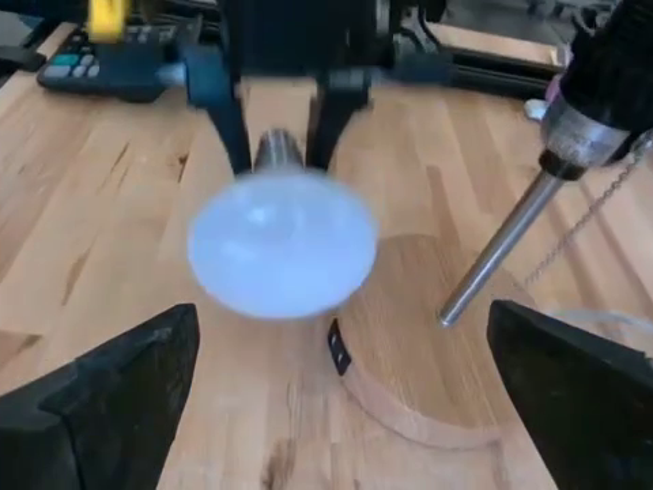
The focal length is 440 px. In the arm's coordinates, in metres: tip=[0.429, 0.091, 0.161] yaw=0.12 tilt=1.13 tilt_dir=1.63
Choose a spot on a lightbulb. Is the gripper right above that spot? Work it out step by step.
Lightbulb: at (283, 233)
Spot straight below the gripper: (287, 485)
Offset right in the image ≈ -0.014 m
Offset up in the image ≈ 0.068 m
Image right, in the arm's axes = (cos(yaw), sin(yaw)) = (cos(0.12), sin(0.12)) = (0.993, 0.120)
Image up, in the arm's axes = (-sin(yaw), cos(yaw)) = (-0.120, 0.993)
Move = offset right × image right + offset up × image up = -0.014 × (0.993, 0.120) + 0.068 × (-0.120, 0.993) = (-0.022, 0.066) m
New position = tip + move = (0.429, 0.091) + (-0.022, 0.066) = (0.407, 0.157) m
Distance to move = √((-0.022)² + 0.066²) = 0.070 m
Lined up (within 0.02 m)? 0.070 ≥ 0.02, so no
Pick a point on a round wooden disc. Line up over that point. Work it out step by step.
Round wooden disc: at (422, 380)
Spot straight below the gripper: (287, 485)
Offset right in the image ≈ 0.069 m
Offset up in the image ≈ 0.047 m
Image right, in the arm's axes = (cos(yaw), sin(yaw)) = (cos(0.12), sin(0.12)) = (0.993, 0.120)
Image up, in the arm's axes = (-sin(yaw), cos(yaw)) = (-0.120, 0.993)
Move = offset right × image right + offset up × image up = 0.069 × (0.993, 0.120) + 0.047 × (-0.120, 0.993) = (0.063, 0.055) m
New position = tip + move = (0.429, 0.091) + (0.063, 0.055) = (0.492, 0.146) m
Distance to move = √(0.063² + 0.055²) = 0.084 m
Lined up before the move (within 0.02 m)? 0.084 ≥ 0.02, so no
